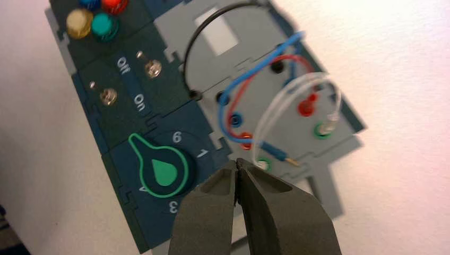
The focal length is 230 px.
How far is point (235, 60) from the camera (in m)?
0.204
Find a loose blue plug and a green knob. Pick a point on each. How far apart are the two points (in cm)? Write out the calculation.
Loose blue plug: at (276, 150), depth ≈ 17.3 cm
Green knob: at (161, 171), depth ≈ 17.9 cm
Offset across the image ≈ 9.1 cm
Depth offset = 17.9 − 17.3 = 0.6 cm
Distance = √(offset across the image² + depth offset²) = √(9.1² + 0.6²) = 9.1 cm
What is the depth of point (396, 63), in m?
0.258
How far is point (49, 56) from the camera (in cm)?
35.9
